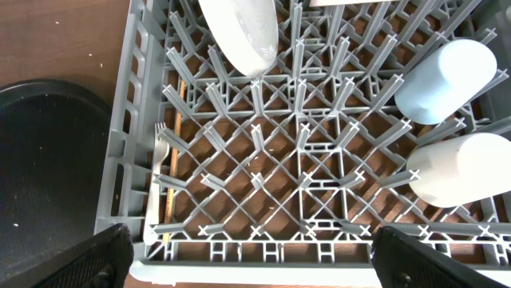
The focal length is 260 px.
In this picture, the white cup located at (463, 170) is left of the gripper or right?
right
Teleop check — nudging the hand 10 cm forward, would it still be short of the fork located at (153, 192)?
yes
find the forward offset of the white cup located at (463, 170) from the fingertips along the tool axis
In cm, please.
13.8 cm
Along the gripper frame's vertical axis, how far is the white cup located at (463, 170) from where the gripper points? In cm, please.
5.1 cm down
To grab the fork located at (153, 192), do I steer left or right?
left
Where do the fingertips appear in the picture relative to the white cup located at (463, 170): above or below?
below
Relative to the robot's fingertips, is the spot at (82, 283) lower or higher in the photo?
lower
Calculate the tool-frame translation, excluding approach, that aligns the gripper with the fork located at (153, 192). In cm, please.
13.3 cm left, 12.9 cm down
